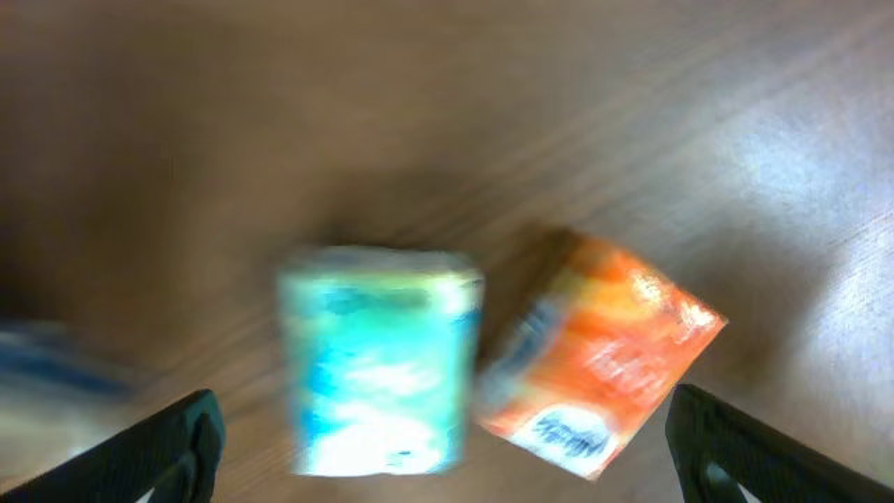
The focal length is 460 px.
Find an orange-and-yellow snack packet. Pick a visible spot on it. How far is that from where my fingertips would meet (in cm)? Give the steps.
Where the fingertips would meet: at (444, 413), depth ≈ 9.5 cm
Orange-and-yellow snack packet: at (612, 334), depth ≈ 15.0 cm
Ahead = object depth − fingertip depth = 15.0 − 9.5 = 5.5 cm
Right of the fingertips ≈ 5.5 cm
Down from the fingertips ≈ -0.7 cm
Straight-line distance = √(ahead² + right² + down²) = √(5.5² + 5.5² + (-0.7)²) = 7.8 cm
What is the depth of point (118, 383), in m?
0.17
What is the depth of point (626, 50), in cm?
15.5
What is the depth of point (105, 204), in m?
0.15
